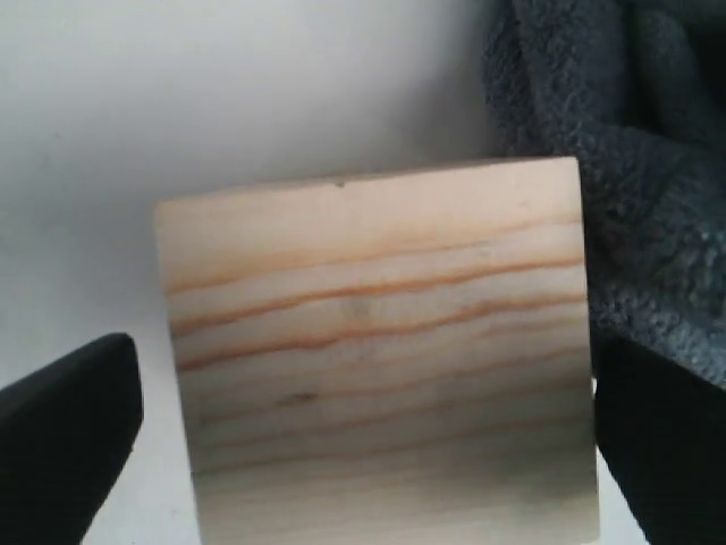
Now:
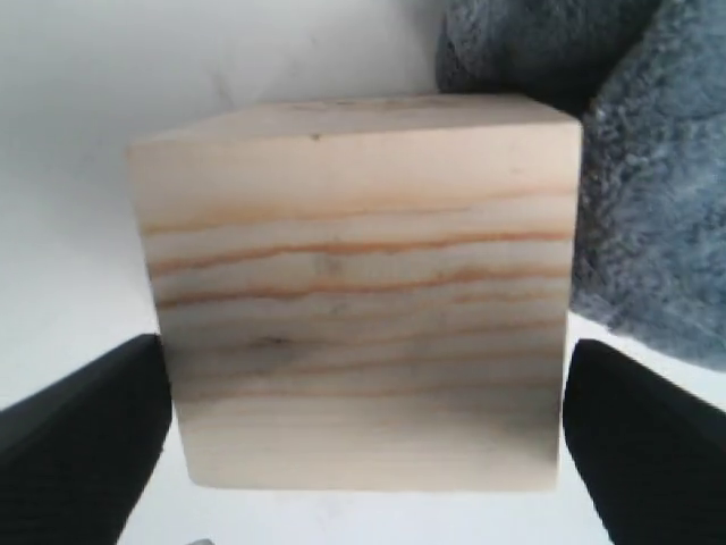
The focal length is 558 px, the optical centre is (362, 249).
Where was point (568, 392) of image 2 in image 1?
on the gripper
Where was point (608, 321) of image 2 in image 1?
moved
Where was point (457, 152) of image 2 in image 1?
moved
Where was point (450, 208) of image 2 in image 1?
moved
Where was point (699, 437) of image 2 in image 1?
on the gripper
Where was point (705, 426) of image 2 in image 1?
on the gripper
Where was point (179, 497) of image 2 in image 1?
out of view
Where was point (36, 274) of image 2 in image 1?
out of view
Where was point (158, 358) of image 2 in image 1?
on the gripper
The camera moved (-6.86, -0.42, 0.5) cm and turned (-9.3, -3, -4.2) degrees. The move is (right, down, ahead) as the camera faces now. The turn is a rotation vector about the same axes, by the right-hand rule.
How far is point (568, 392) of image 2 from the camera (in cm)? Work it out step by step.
In image 1: it moves with the camera, so can't triangulate
Estimated depth ≈ 11.9 cm
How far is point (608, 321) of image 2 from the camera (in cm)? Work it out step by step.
In image 1: it moved, so can't triangulate
Estimated depth ≈ 12.6 cm
